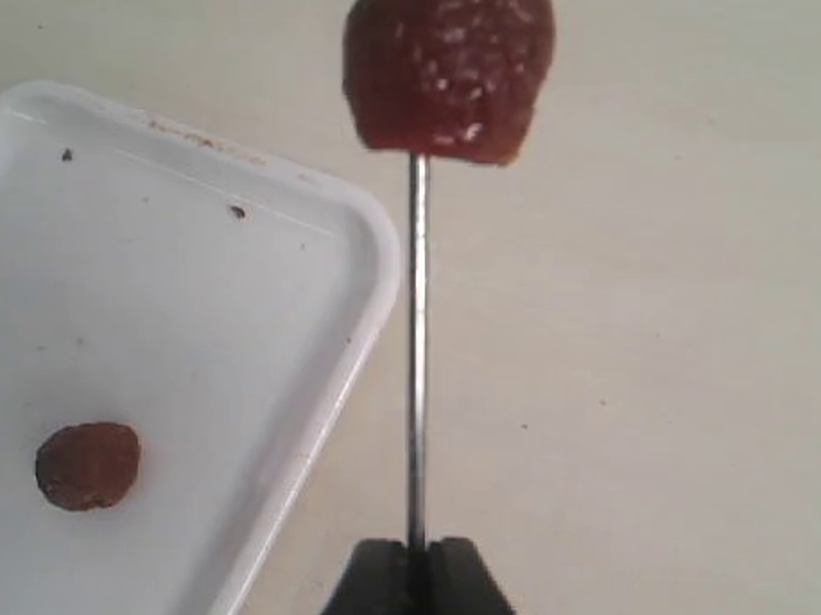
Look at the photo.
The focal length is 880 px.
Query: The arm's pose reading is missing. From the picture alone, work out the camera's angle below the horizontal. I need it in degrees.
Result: 60°
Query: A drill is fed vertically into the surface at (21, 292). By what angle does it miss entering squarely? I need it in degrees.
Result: 1°
